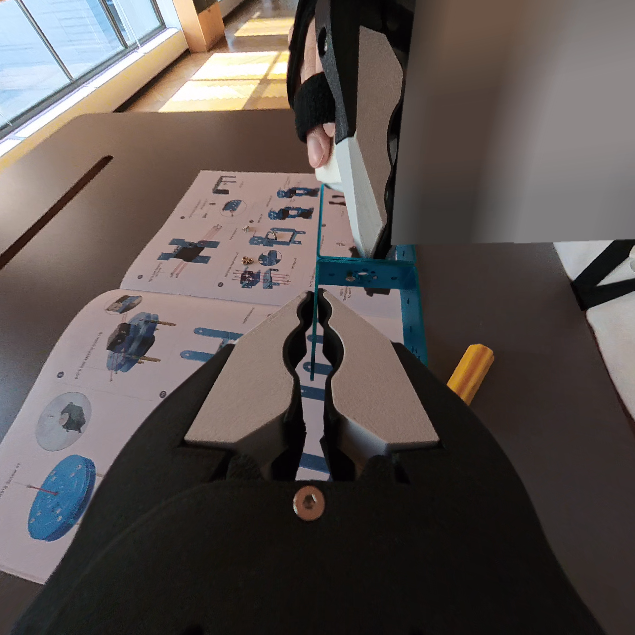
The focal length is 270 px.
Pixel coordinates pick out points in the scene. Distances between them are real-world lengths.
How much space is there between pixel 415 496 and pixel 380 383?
3.2cm

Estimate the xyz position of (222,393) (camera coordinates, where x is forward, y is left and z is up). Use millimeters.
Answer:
(77, 28, -22)

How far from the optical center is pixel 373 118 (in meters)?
0.123

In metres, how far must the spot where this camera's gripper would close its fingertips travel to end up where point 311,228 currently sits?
0.163

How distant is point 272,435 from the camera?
0.069 m

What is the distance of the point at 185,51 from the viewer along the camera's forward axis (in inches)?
185.30

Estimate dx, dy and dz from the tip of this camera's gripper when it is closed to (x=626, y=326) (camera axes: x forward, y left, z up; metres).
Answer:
(0.036, -0.220, -0.021)

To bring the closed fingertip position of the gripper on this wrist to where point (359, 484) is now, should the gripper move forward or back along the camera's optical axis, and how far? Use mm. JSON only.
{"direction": "back", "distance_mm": 100}

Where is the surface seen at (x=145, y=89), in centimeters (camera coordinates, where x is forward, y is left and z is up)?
(384.7, 249.1, 328.8)

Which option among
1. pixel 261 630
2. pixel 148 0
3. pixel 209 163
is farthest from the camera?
pixel 148 0

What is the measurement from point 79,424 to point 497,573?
0.847ft

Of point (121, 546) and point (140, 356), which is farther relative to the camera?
point (140, 356)

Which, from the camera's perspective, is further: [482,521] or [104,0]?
[104,0]

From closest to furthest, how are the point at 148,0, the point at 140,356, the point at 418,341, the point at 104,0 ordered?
the point at 418,341 → the point at 140,356 → the point at 104,0 → the point at 148,0

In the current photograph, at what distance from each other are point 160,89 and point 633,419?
548.4cm

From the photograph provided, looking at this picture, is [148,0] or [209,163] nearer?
[209,163]

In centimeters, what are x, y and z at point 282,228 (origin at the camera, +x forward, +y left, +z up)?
(29.7, 3.9, 10.0)

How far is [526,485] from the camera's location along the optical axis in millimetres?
159

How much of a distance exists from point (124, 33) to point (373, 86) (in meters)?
5.949

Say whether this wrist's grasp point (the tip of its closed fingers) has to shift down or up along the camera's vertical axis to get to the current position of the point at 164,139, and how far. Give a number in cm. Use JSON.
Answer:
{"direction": "up", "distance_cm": 27.7}

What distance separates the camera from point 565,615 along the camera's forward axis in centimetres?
4.1

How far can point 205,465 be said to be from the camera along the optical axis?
0.197ft

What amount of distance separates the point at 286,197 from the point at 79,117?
20.32 inches

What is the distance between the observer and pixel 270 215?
311mm

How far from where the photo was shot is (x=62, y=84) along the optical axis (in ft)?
10.086

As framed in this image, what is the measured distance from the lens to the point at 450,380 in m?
0.185

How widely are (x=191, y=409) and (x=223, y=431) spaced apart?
0.012 meters
